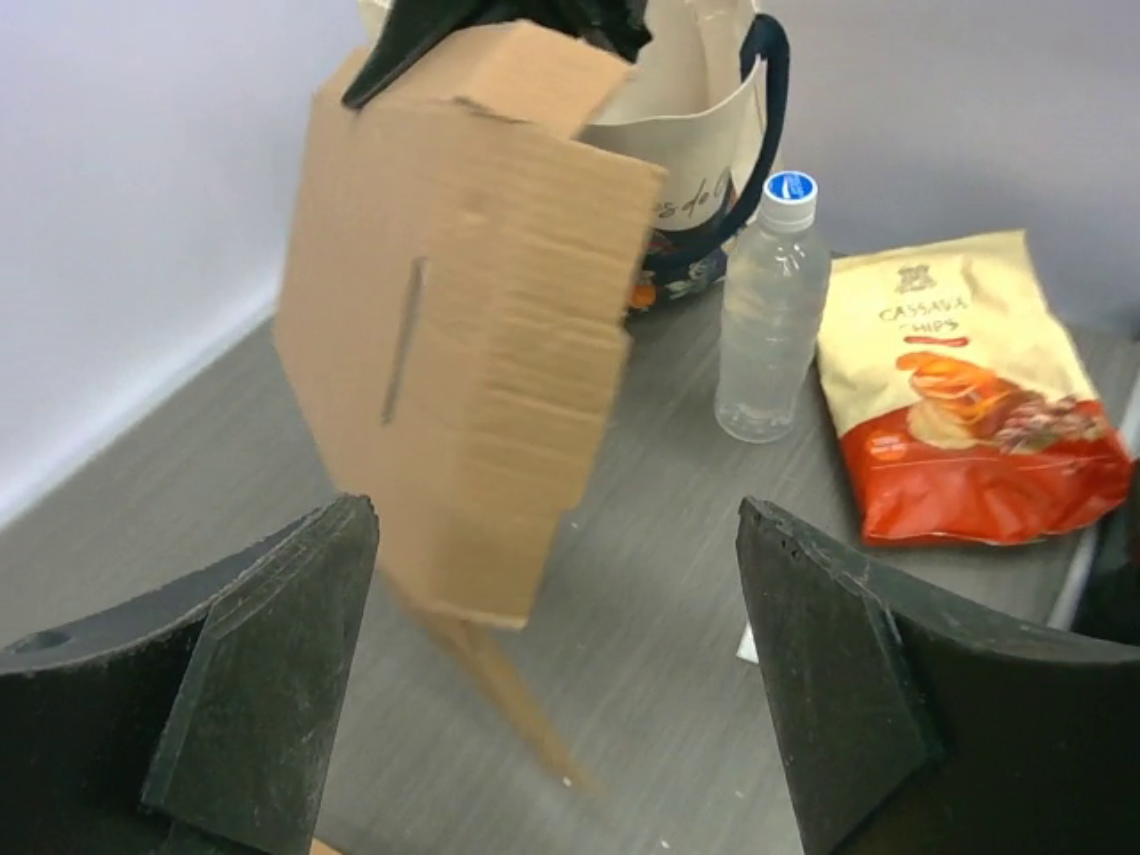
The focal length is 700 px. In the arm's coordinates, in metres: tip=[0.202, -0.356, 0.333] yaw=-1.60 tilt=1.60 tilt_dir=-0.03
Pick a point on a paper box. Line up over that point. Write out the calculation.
Paper box: pixel (465, 250)
Spot straight below the gripper: (644, 835)
Error right in the image ≈ -0.020 m
Error up in the image ≈ 0.069 m
Image right, in the arm's axes = (cos(yaw), sin(yaw)) = (cos(-1.60), sin(-1.60)) = (-0.029, -1.000)
Image up, in the arm's axes = (-sin(yaw), cos(yaw)) = (1.000, -0.029)
Move = error right × image right + error up × image up = -0.020 × (-0.029, -1.000) + 0.069 × (1.000, -0.029) = (0.070, 0.018) m
New position = tip + move = (0.202, -0.356) + (0.070, 0.018) = (0.272, -0.338) m
Distance to move = √(0.070² + 0.018²) = 0.072 m
Lined up already (within 0.02 m)? 0.072 ≥ 0.02, so no
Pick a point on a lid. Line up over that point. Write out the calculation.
Lid: pixel (789, 191)
Spot straight below the gripper: (644, 835)
Error right in the image ≈ 0.113 m
Error up in the image ≈ 0.267 m
Image right, in the arm's axes = (cos(yaw), sin(yaw)) = (cos(-1.60), sin(-1.60)) = (-0.029, -1.000)
Image up, in the arm's axes = (-sin(yaw), cos(yaw)) = (1.000, -0.029)
Move = error right × image right + error up × image up = 0.113 × (-0.029, -1.000) + 0.267 × (1.000, -0.029) = (0.264, -0.121) m
New position = tip + move = (0.202, -0.356) + (0.264, -0.121) = (0.466, -0.477) m
Distance to move = √(0.264² + (-0.121)²) = 0.290 m
Lined up already (within 0.02 m)? 0.290 ≥ 0.02, so no
